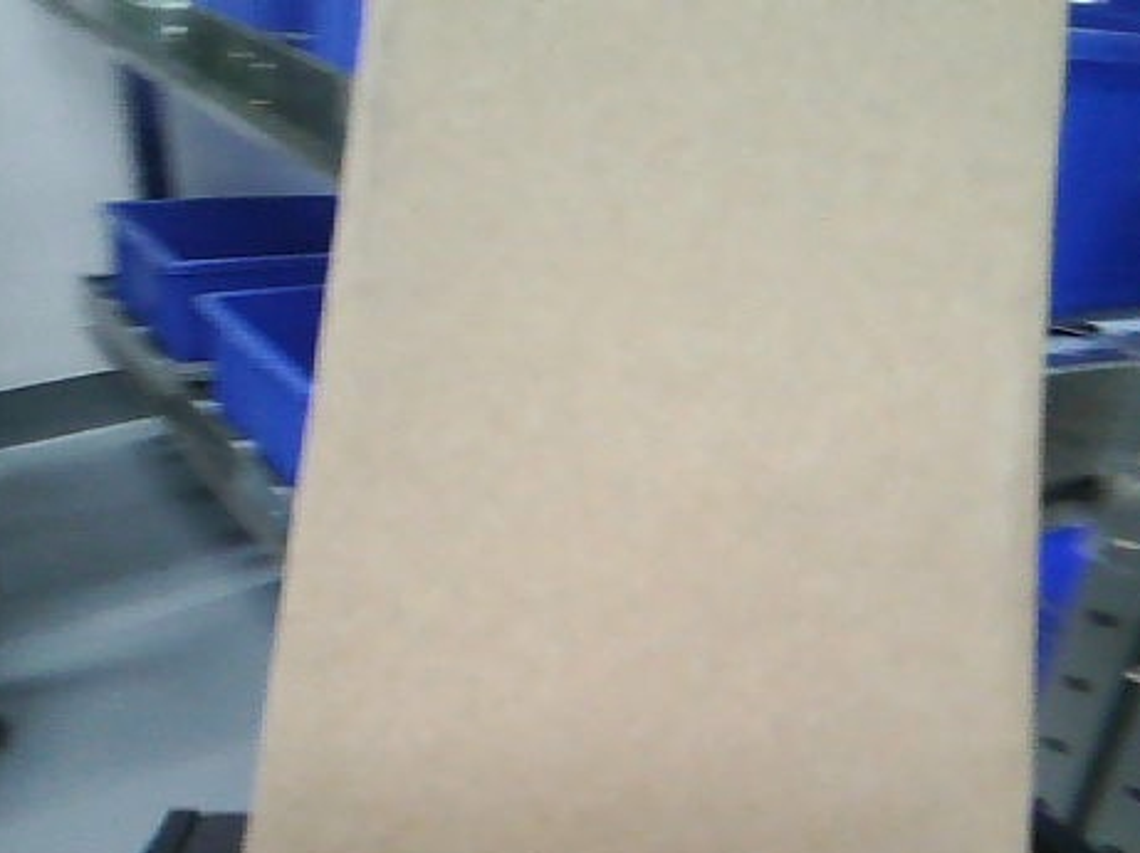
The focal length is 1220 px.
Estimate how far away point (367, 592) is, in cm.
7.9
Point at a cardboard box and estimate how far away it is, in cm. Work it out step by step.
Location: (661, 572)
Opposite edges: (286, 578), (1032, 610)
Size in pixels = sqrt((1032 - 286)^2 + (610 - 578)^2) = 747 px
Real size ≈ 4.9 cm
Depth = focal length * real size / size in pixels = 1220 * 4.9 / 747 = 8.0 cm
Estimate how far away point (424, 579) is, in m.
0.08
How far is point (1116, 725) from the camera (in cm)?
69.8
